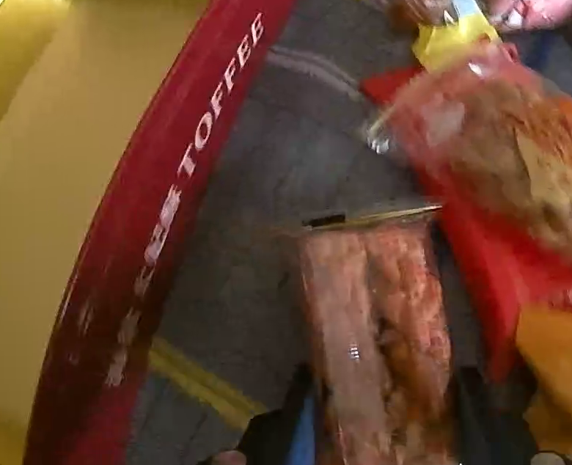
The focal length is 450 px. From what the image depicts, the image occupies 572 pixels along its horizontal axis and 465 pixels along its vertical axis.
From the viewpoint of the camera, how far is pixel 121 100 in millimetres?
162

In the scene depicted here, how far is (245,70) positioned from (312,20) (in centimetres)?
4.4

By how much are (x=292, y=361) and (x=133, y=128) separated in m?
0.100

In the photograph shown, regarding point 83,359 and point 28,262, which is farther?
point 28,262

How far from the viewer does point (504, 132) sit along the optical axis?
11.5 centimetres

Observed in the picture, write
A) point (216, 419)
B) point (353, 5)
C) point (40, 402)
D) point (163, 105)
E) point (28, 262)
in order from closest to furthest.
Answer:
point (40, 402) → point (163, 105) → point (216, 419) → point (28, 262) → point (353, 5)

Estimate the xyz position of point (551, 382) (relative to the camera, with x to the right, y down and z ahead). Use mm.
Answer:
(70, 41, 102)

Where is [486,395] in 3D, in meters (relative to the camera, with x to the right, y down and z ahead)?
(0.044, 0.037, 0.089)

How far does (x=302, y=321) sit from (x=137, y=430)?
0.063 m

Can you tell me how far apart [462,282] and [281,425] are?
7.3 centimetres

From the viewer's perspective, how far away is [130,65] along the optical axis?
167mm

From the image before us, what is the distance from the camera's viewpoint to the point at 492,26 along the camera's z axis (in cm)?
14.8

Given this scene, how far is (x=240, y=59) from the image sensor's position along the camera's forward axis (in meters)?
0.138

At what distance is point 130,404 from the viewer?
0.409 ft

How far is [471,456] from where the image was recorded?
8.2 cm

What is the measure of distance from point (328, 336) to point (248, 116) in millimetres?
84

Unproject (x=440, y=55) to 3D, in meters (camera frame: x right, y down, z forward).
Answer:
(0.050, -0.062, 0.140)

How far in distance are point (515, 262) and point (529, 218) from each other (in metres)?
0.014

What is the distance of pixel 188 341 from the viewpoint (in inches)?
5.21

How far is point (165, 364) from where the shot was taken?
131mm

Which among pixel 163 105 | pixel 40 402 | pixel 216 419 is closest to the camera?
pixel 40 402

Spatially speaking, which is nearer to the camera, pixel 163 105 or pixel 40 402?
pixel 40 402

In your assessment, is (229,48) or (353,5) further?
(353,5)
